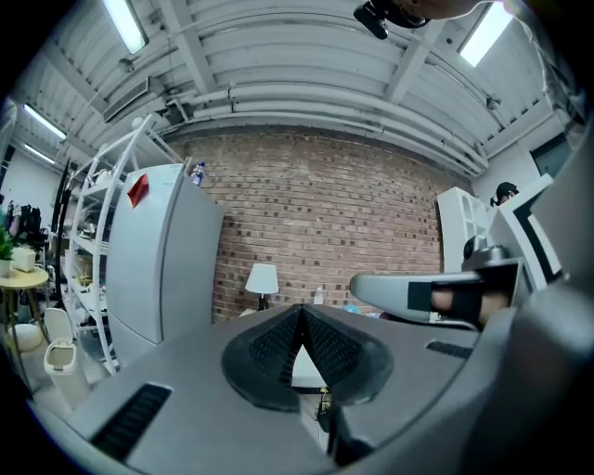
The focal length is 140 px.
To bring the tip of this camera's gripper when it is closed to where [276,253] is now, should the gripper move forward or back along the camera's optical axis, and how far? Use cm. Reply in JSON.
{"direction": "forward", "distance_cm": 96.0}

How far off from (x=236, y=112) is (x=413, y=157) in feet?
6.872

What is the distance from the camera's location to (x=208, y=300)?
86.8 centimetres

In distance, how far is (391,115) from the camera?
1033mm

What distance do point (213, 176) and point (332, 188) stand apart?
1.132 metres

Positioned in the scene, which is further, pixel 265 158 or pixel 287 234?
pixel 265 158

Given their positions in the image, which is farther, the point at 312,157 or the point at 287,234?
the point at 312,157

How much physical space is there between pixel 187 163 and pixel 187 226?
98.5cm

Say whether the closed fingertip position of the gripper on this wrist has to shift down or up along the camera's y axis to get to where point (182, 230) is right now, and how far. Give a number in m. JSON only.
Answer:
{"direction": "up", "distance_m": 0.070}

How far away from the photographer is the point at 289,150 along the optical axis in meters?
1.262

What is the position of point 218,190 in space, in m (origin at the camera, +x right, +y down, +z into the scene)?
(-0.755, -0.397, 1.159)

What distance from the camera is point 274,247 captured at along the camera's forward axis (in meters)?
1.079

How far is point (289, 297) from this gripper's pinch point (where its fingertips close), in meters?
1.001

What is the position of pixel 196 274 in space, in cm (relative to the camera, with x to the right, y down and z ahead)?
(-64.5, 25.0, 73.8)

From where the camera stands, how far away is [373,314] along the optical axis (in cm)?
97.6

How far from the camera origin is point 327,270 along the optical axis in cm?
105.8

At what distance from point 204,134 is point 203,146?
0.233 meters

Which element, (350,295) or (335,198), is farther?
(335,198)

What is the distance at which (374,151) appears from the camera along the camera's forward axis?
4.302 feet

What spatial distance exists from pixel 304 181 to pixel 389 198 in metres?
0.819

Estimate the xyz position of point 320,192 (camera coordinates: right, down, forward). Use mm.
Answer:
(170, -356, 1180)

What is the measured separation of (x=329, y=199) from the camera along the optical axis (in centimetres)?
117.0

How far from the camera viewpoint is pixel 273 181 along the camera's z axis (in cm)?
118.8

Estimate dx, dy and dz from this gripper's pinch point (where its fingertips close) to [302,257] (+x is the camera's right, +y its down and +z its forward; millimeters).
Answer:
(1, 128, 961)

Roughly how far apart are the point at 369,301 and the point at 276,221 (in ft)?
3.457
